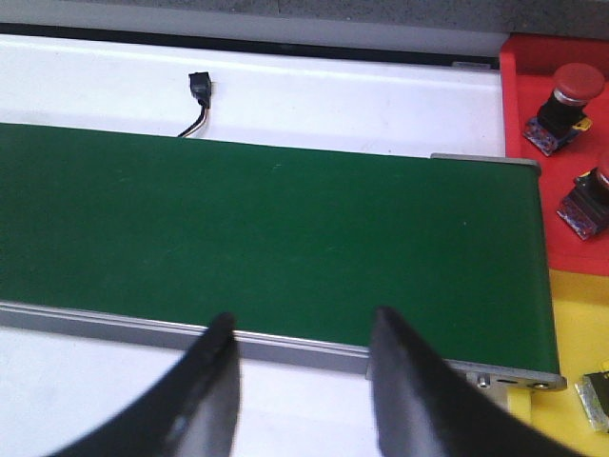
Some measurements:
<question>Using the camera on the wrist, should the hand be nudged up or down to point right at the red button located at (580, 81)?</question>
<answer>up</answer>
<question>The red button located at (580, 81) is on the left or the right of the end effector?</question>
<answer>right</answer>
<question>How far does the arm still need to advance before the fingertips are even with the red button located at (580, 81) (inches)? No need to be exact. Just the number.</question>
<answer>12</answer>
